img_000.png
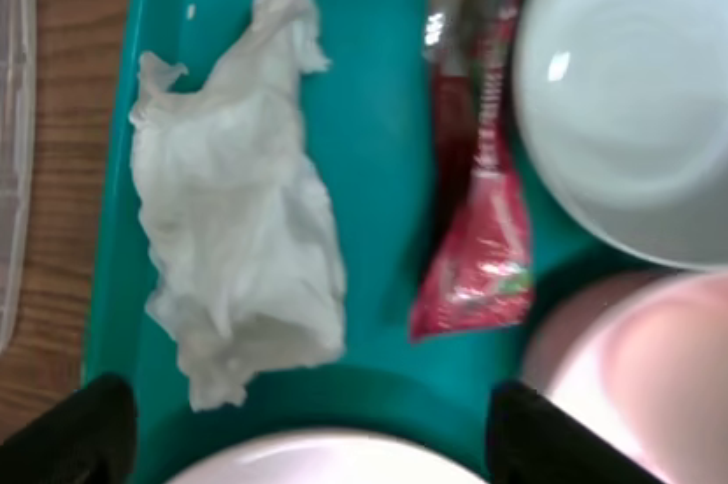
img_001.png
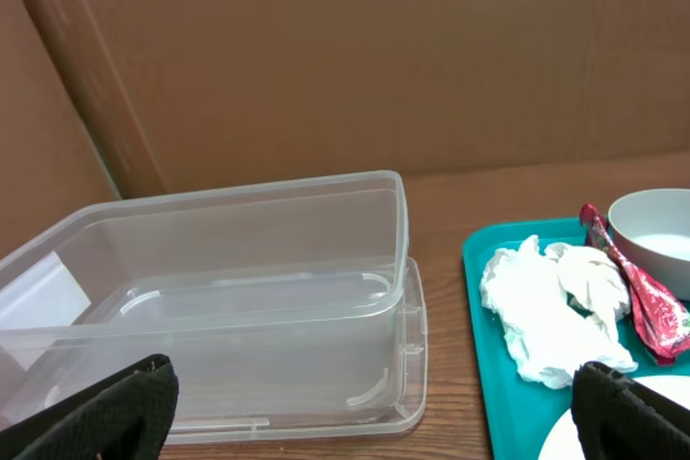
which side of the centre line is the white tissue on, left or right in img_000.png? left
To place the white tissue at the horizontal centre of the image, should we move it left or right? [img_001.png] left
